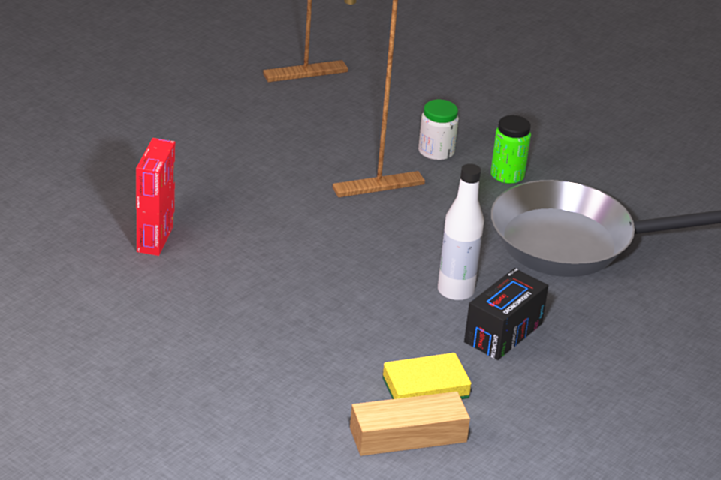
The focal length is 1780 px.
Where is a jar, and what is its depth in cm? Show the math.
Position in the image: (438, 130)
Edges: (435, 160), (442, 99)
Size in the image = √((442 - 435)² + (160 - 99)²) = 61 px
Actual size ≈ 10.8 cm
Distance = focal length · actual size / size in the image = 1780 · 10.8 / 61 = 315.1 cm
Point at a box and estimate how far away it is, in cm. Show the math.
Position in the image: (155, 196)
Edges: (155, 138), (155, 254)
Size in the image = 254 - 138 = 116 px
Actual size ≈ 18.8 cm
Distance = focal length · actual size / size in the image = 1780 · 18.8 / 116 = 288.5 cm
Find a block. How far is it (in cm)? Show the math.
Position in the image: (409, 423)
Edges: (351, 430), (468, 416)
Size in the image = √((468 - 351)² + (430 - 416)²) = 118 px
Actual size ≈ 16.8 cm
Distance = focal length · actual size / size in the image = 1780 · 16.8 / 118 = 253.4 cm
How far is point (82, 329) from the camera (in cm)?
271.3
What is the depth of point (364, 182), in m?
3.069
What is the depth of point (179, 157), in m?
3.115
